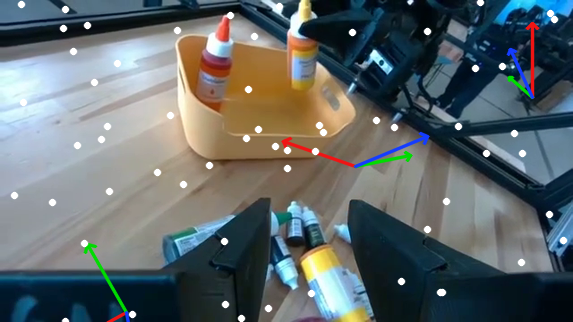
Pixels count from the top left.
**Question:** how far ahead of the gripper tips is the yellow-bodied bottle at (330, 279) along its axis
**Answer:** Around 0.102 meters.

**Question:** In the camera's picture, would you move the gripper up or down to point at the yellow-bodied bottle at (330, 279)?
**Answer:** Down.

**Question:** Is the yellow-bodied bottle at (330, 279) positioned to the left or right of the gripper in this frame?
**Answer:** Right.

